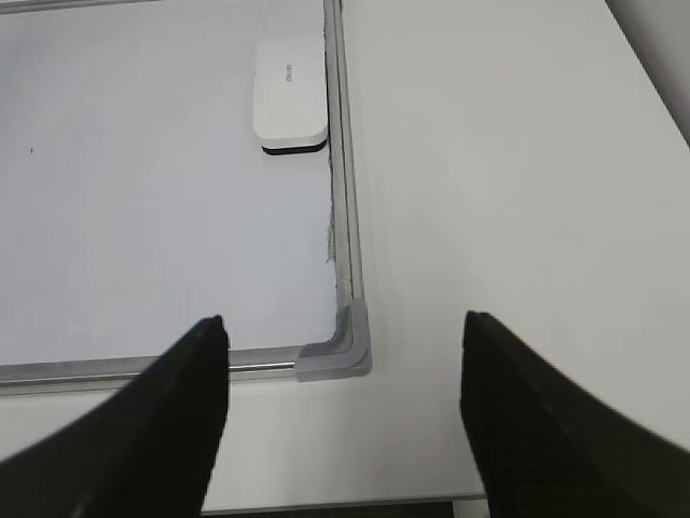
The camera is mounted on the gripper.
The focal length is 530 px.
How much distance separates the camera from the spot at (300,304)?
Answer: 36.0 cm
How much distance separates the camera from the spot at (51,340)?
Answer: 35.5 cm
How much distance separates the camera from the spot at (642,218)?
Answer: 39.1 cm
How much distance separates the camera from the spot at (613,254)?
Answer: 37.5 cm
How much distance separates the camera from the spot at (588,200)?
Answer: 40.4 cm
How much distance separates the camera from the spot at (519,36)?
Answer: 52.4 cm
